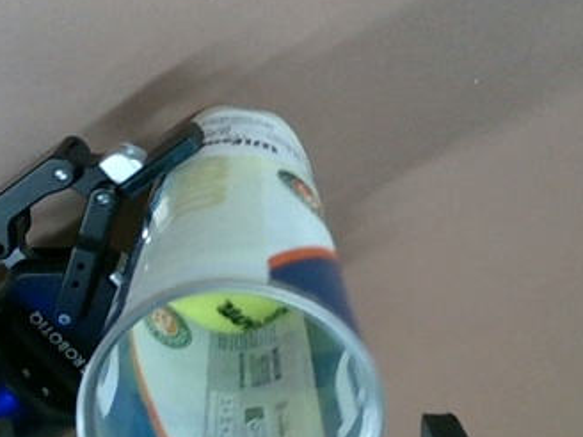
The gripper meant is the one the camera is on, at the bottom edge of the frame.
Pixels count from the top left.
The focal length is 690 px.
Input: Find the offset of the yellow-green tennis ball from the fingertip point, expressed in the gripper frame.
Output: left 0.2 in; up 0.0 in; forward 3.5 in
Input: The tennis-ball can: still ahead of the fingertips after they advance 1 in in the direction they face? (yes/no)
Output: yes
